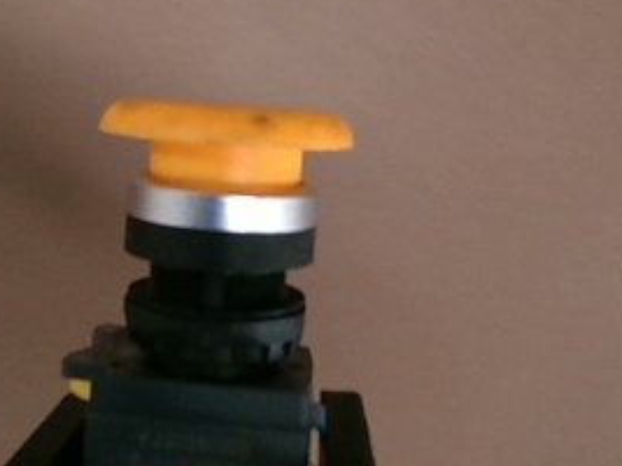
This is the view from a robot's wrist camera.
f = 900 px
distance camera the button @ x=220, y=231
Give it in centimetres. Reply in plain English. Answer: I'd estimate 13.4 centimeters.
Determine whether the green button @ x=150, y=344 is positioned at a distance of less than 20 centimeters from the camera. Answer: There isn't a green button in this view.
